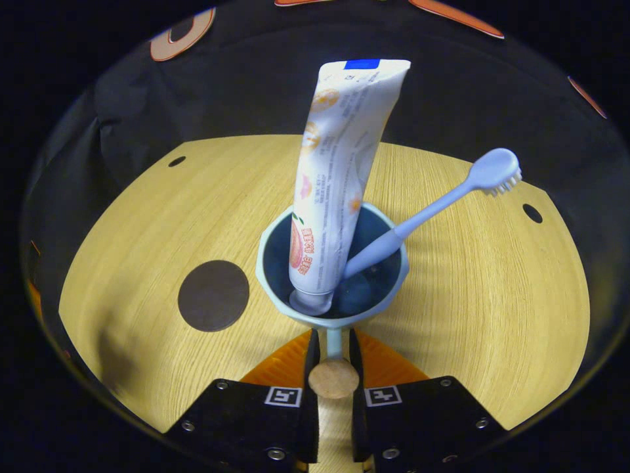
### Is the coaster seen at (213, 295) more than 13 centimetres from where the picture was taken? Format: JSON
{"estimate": true}

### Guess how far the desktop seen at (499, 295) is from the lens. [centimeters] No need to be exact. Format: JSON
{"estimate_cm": 14}

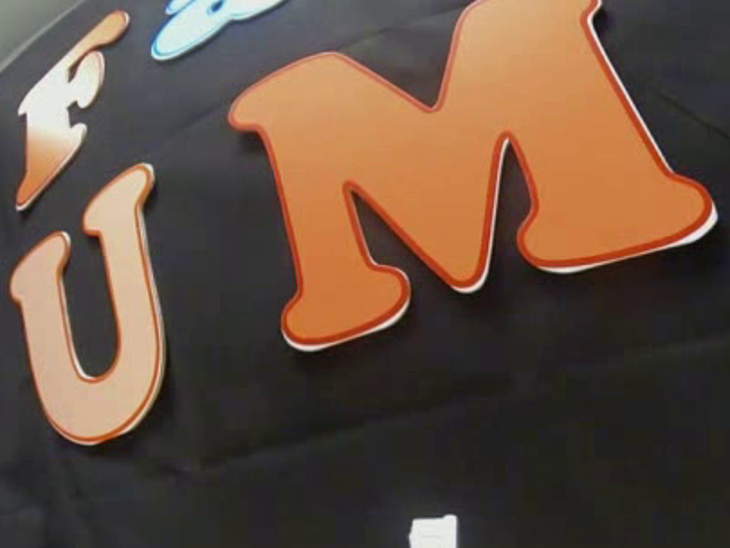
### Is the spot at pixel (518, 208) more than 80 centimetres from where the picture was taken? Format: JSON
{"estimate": false}

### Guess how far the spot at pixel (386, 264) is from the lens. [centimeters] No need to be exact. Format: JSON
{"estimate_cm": 44}

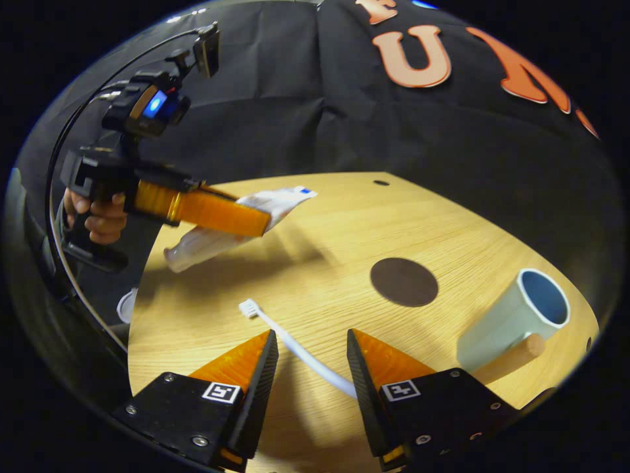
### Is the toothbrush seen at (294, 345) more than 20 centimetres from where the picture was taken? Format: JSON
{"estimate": false}

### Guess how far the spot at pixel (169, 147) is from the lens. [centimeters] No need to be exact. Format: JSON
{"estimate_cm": 60}

